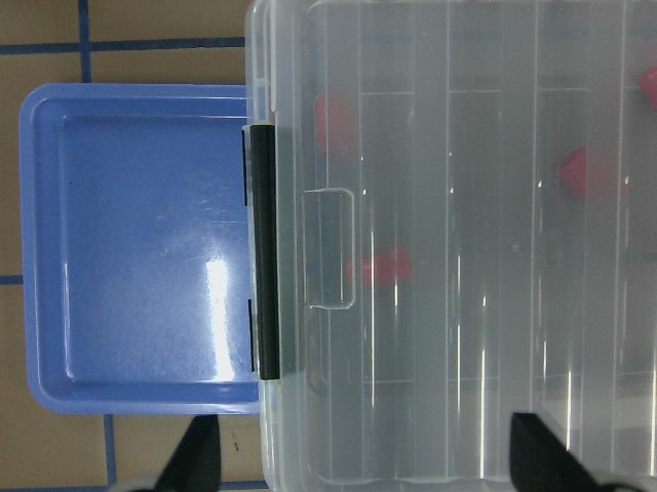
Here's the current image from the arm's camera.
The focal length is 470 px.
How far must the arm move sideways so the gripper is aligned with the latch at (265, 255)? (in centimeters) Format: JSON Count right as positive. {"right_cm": -5.8}
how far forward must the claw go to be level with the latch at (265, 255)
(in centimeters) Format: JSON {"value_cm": 17.1}
